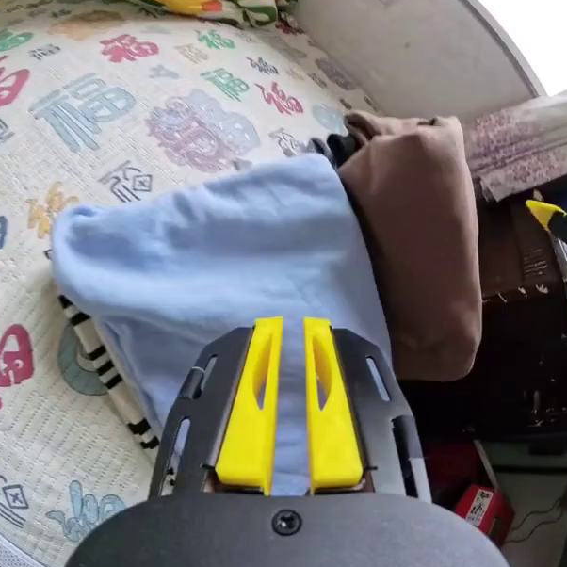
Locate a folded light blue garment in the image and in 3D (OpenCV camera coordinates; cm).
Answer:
[216, 258], at (-6.3, -2.4, 24.5)

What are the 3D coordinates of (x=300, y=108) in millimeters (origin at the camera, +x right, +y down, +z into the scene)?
(42, -458, 616)

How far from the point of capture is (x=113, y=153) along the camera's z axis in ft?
1.058

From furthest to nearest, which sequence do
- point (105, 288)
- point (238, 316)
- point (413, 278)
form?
point (413, 278) → point (238, 316) → point (105, 288)

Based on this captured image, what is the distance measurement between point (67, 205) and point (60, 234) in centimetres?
12.7

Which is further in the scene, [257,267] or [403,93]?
[403,93]

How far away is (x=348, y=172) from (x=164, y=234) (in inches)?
8.65

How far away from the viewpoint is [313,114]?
640 mm

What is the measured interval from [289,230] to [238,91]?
0.449 m

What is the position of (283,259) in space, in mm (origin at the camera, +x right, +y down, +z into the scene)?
(0, -25, 275)

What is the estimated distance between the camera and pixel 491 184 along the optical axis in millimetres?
658

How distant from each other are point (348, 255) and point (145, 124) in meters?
0.384

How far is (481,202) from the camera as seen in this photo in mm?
758

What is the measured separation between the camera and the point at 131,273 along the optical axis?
0.208 m

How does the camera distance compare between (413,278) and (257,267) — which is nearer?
(257,267)

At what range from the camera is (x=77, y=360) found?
24.0cm

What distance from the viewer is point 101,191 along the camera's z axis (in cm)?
30.0

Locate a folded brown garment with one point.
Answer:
(417, 240)

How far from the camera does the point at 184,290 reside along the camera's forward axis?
0.223 metres

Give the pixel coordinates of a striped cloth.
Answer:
(106,367)
